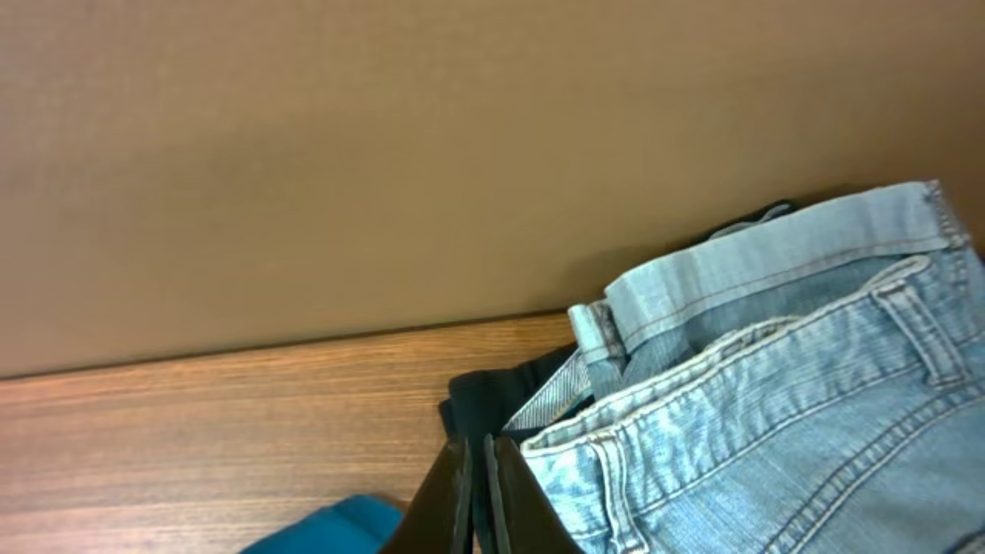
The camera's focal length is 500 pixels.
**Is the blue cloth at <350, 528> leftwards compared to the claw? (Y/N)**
Y

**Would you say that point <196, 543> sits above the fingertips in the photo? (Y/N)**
N

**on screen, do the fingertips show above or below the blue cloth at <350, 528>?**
above

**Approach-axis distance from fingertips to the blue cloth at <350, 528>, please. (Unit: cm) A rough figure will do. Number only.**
12

